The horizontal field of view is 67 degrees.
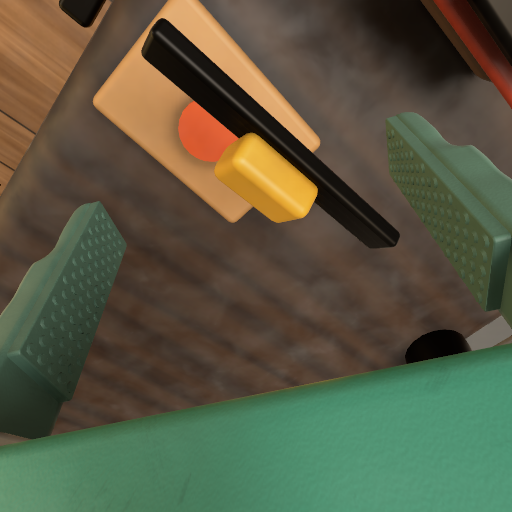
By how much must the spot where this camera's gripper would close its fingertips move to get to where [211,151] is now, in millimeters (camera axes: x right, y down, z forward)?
(-27, -49, 133)

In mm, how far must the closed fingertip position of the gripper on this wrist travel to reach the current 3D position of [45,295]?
74

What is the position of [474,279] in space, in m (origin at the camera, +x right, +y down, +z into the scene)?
(0.051, 0.005, 0.090)

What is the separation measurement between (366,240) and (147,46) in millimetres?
138

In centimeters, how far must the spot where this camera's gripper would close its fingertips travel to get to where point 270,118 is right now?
4.2

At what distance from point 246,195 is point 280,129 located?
3.4cm

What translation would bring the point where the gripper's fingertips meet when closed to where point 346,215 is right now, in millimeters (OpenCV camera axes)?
(50, 5, 51)

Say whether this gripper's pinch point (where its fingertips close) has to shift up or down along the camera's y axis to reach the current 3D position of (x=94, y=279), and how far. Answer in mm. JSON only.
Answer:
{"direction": "down", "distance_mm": 33}

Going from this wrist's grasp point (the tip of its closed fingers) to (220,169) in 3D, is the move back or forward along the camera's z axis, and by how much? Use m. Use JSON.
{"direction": "forward", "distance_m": 0.033}

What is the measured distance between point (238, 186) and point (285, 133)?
0.104 feet

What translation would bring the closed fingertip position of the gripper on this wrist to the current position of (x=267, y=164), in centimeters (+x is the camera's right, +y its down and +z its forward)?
(0.9, -1.5, 2.6)

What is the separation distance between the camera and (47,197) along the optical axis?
317 millimetres

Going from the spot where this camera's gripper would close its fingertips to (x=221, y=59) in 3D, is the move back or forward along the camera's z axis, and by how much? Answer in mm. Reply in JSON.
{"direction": "forward", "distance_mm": 114}

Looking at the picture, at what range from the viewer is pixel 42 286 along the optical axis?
0.108 m

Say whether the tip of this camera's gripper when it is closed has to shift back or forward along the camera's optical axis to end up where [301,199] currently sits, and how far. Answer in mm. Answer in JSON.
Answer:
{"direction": "forward", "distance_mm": 34}

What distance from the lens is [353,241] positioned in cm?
35.7

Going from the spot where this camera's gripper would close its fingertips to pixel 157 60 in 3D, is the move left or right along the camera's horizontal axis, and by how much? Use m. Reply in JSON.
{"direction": "left", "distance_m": 0.035}

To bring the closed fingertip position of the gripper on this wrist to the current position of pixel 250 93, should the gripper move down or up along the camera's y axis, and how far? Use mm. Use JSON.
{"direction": "up", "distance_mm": 88}

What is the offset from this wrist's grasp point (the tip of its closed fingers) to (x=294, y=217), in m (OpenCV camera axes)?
(0.022, 0.007, 0.038)

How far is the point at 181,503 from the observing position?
0.138 feet
